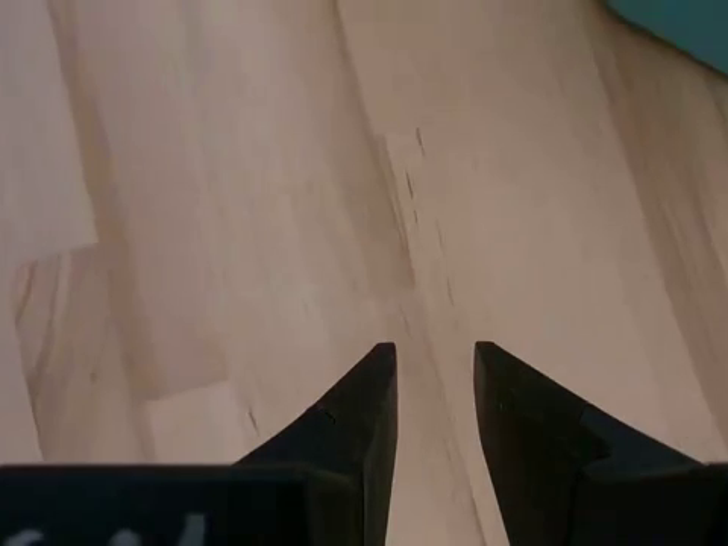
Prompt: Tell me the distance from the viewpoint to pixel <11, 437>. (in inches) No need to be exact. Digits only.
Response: 9

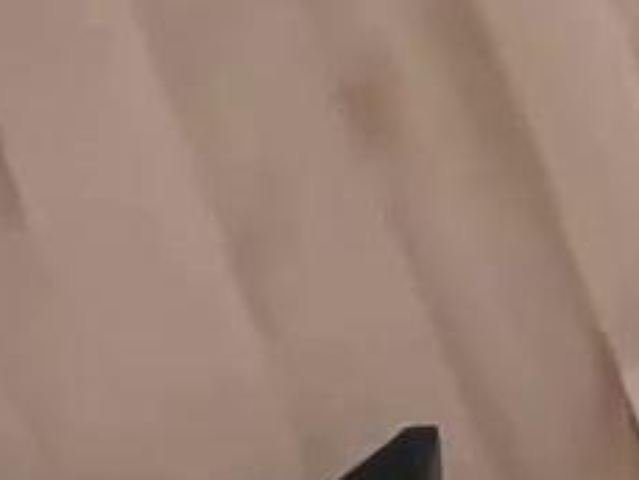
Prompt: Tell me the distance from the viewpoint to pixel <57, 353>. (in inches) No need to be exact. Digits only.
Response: 11

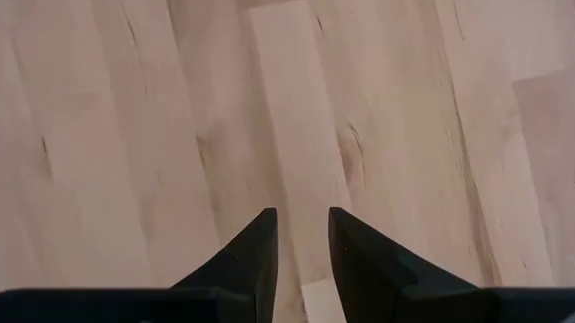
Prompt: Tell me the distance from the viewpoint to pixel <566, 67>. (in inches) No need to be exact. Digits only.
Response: 10

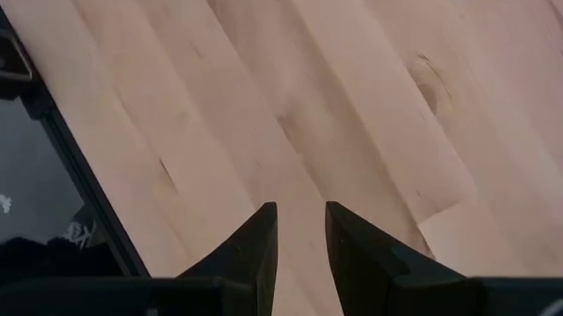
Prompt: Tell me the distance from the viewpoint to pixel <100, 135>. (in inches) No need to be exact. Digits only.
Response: 10

